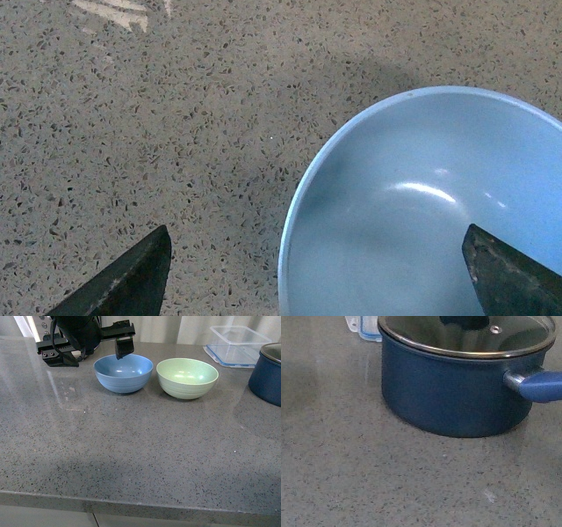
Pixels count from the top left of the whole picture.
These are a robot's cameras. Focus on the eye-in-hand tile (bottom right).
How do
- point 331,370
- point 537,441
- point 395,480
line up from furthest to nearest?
point 331,370
point 537,441
point 395,480

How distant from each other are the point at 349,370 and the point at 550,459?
0.248 m

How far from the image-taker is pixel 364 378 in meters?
0.465

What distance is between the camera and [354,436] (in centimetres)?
37.2

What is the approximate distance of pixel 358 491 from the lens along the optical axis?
12.38 inches

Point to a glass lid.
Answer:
(466, 325)

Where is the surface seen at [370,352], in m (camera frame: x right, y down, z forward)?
(-0.069, -0.093, 0.526)

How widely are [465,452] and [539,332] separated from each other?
0.419 ft

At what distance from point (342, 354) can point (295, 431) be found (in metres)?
0.176

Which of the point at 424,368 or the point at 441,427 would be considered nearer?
the point at 424,368

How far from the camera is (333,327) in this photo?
1.936ft

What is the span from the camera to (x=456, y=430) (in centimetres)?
37.7

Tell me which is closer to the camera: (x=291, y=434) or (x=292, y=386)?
(x=291, y=434)

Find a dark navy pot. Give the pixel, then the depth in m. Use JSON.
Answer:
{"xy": [447, 387], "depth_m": 0.349}

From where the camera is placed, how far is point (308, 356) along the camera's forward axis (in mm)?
505

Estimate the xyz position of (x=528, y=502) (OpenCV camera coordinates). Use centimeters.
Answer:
(8.1, 6.2, 32.2)

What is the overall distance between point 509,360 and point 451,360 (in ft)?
0.155

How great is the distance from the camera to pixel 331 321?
613 millimetres

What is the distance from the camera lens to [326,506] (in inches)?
11.75
